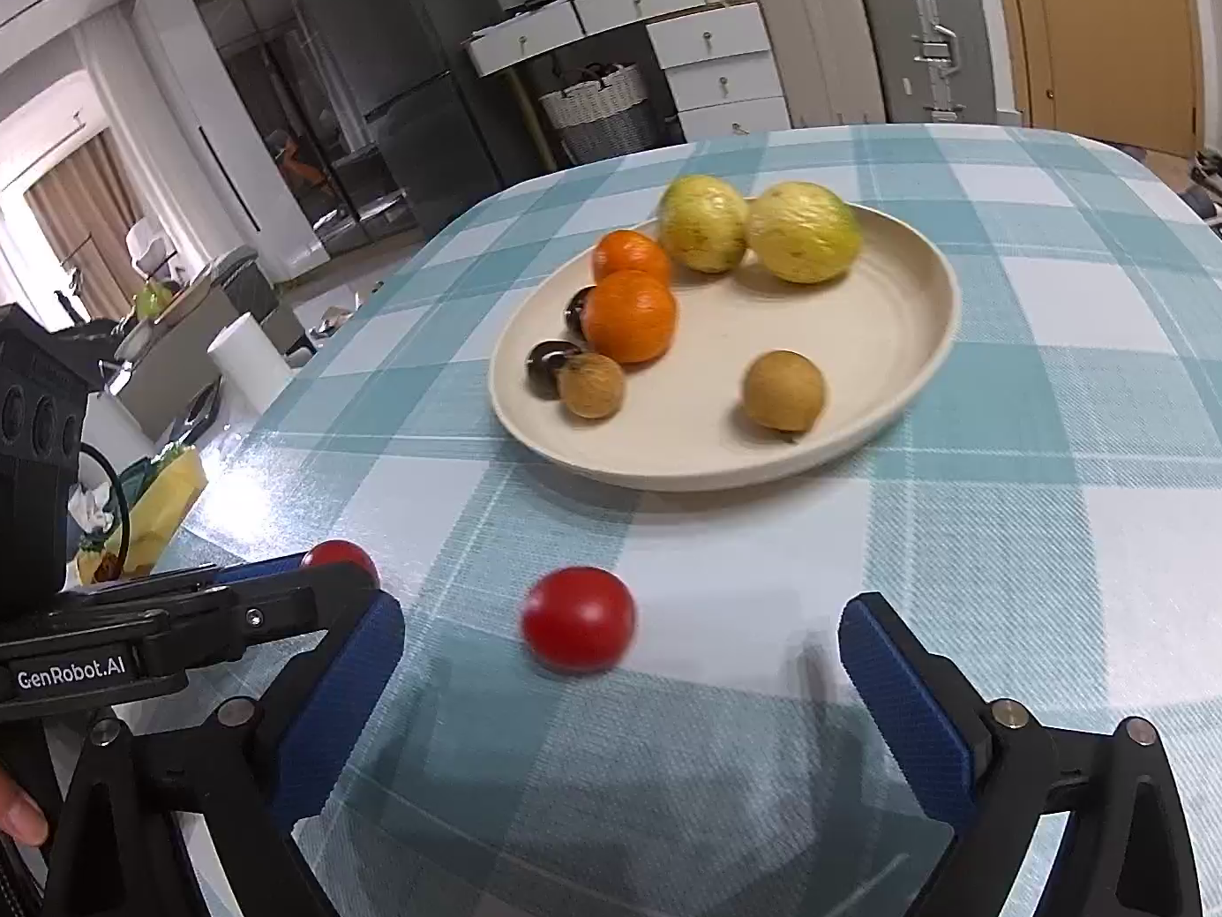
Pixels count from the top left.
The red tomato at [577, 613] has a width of 3 cm.
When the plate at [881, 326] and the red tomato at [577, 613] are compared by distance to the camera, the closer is the red tomato.
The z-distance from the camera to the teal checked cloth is 13 cm.
